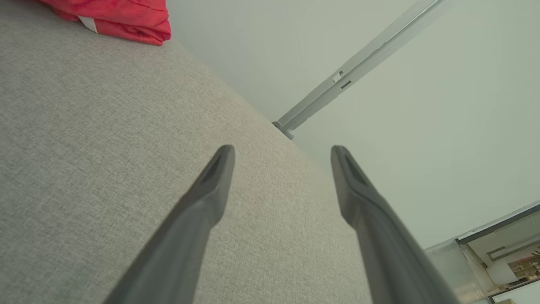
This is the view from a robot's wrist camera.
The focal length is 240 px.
- Of the spot at pixel (72, 79) and the spot at pixel (269, 191), which lies nearer to the camera?
[A] the spot at pixel (72, 79) [B] the spot at pixel (269, 191)
- [A]
- What is the depth value of the spot at pixel (204, 99)?
[A] 0.342 m [B] 0.175 m [C] 0.046 m [D] 0.089 m
- [A]
- Farther one, the spot at pixel (172, 244) or the spot at pixel (112, 207)?
[A] the spot at pixel (172, 244) [B] the spot at pixel (112, 207)
- [B]
- How far away from the viewer does the spot at pixel (257, 18) sit?
[A] 1.385 m [B] 0.638 m [C] 0.294 m
- [B]
- What depth does the camera see the spot at pixel (247, 303) at?
[A] 0.155 m [B] 0.110 m [C] 0.219 m
- [C]
